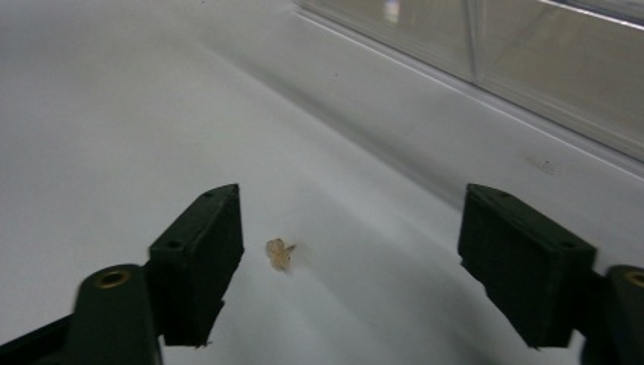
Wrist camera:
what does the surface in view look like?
smooth, pale grey-white surface

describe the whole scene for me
a camera looks down past two black gripper jaws at a mostly bare, pale surface. a small tan, crumb-like bit lies between the jaws, with a few tiny dark specks elsewhere. along the upper right there's a clear, see-through panel or container edge.

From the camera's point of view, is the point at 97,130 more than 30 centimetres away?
nope

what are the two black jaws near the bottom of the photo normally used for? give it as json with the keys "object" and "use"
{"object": "gripper jaws", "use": "gripping and picking up objects"}

